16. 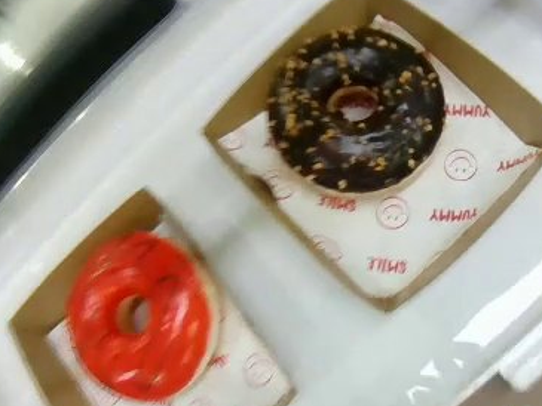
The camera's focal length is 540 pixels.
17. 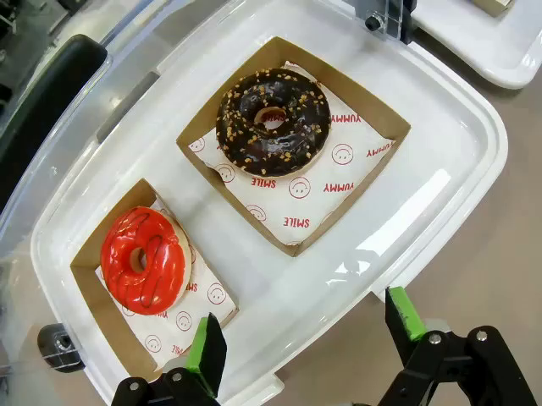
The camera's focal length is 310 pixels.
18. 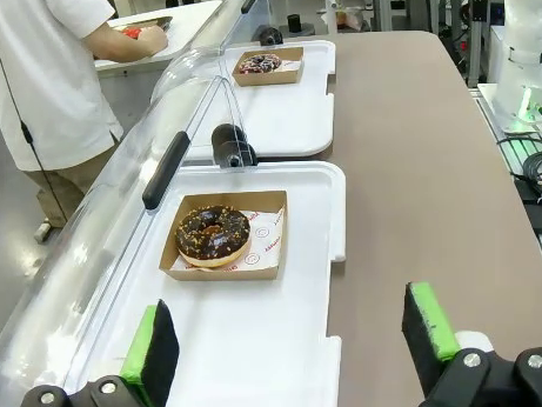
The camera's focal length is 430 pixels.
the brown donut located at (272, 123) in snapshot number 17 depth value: 240 mm
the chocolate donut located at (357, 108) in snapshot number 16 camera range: 275 mm
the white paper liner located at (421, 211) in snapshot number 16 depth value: 274 mm
